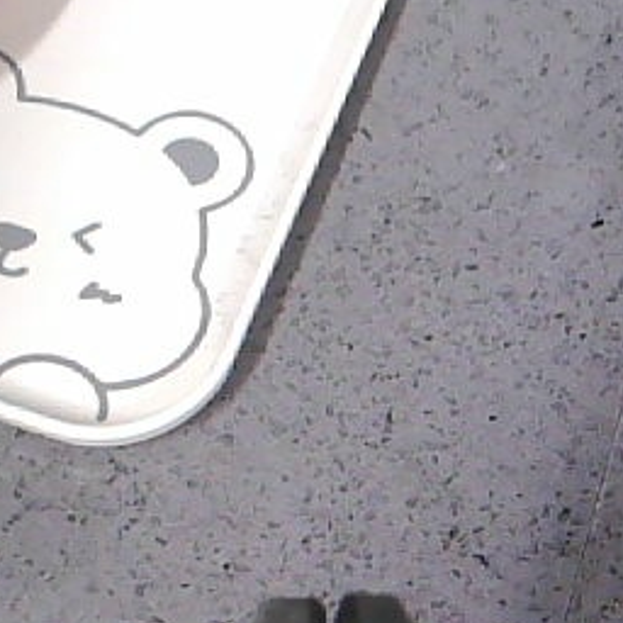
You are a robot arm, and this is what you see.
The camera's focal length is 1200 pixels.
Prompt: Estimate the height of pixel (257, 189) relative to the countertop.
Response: approx. 0.0 centimeters

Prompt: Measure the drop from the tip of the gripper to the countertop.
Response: approx. 14.6 centimeters

